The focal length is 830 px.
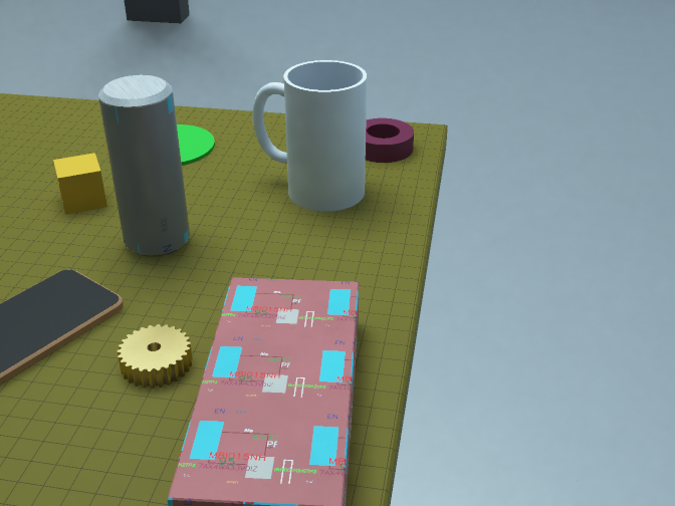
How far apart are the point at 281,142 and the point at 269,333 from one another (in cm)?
34.6

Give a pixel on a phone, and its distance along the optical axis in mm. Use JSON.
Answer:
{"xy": [7, 339], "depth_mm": 562}

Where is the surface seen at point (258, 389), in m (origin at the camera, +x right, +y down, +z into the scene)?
(-0.046, 0.079, 0.481)

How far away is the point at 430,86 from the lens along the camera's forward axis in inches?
113.25

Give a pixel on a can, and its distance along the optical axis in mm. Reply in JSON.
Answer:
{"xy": [146, 164], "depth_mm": 610}

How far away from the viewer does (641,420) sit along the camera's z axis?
1.556m

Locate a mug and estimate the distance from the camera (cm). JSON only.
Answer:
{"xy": [320, 133], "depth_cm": 67.6}

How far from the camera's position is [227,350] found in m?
0.509

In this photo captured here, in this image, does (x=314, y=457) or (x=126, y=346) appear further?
(x=126, y=346)

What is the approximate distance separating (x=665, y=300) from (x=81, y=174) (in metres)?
1.507

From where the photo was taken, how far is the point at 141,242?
0.648 meters

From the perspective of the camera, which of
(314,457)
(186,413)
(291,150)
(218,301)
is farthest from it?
(291,150)

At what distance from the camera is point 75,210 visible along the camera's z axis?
0.715 metres

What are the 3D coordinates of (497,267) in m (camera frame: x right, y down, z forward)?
(0.378, 0.034, 1.970)

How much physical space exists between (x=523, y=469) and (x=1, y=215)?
3.441 feet

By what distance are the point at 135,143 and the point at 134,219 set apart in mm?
66

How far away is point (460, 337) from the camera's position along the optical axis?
1.755 metres

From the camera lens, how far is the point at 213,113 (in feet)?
2.903

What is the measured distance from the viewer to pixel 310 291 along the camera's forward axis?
1.836 feet

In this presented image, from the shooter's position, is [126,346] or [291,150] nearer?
[126,346]

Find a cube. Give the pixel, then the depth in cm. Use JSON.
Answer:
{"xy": [80, 183], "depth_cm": 70.4}
